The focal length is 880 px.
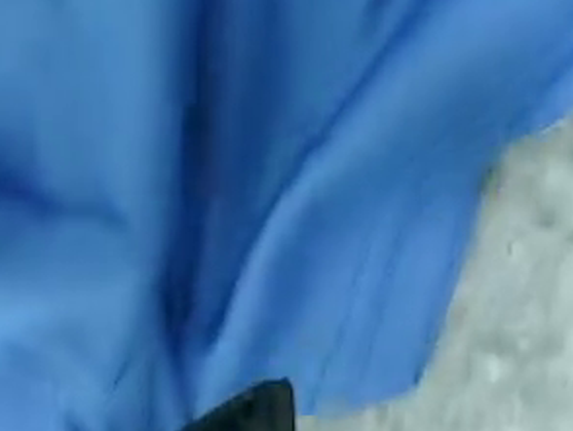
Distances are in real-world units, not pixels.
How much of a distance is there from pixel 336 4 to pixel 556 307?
7.0 centimetres

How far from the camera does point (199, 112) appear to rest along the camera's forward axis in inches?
6.32

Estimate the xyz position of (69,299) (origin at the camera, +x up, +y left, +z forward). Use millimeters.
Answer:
(-16, 40, 165)

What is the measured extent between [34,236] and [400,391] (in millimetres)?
75

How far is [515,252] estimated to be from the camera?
165mm

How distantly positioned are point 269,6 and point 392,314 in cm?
6.0

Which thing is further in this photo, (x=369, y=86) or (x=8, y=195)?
(x=8, y=195)

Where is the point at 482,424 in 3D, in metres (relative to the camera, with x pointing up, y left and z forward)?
(-0.042, -0.039, 0.173)

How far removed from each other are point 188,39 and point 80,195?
0.118 ft

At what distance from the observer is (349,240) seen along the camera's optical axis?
159mm

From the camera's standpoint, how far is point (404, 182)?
0.507ft

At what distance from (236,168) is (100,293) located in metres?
0.03

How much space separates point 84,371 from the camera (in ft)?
0.56

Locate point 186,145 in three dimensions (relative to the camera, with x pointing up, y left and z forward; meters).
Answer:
(0.013, 0.018, 0.162)

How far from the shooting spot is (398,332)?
0.539 feet

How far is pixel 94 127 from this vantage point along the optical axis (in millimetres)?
164

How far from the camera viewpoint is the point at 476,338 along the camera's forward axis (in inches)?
6.68

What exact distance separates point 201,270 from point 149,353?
1.9 centimetres

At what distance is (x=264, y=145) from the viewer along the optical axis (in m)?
0.16
